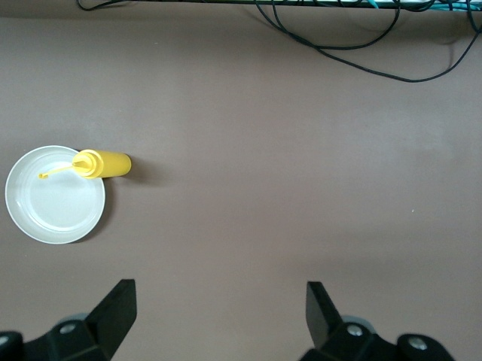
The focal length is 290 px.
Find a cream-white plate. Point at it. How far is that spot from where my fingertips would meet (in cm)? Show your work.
Where the fingertips would meet: pixel (223, 287), depth ≈ 16.4 cm
Cream-white plate: pixel (56, 210), depth ≈ 59.9 cm
Ahead = object depth − fingertip depth = 59.9 − 16.4 = 43.5 cm
Right of the fingertips ≈ -37.7 cm
Down from the fingertips ≈ -0.1 cm
Total distance = √(ahead² + right² + down²) = √(43.5² + (-37.7)² + (-0.1)²) = 57.6 cm
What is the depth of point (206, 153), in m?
0.604
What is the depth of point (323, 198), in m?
0.614
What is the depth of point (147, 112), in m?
0.599
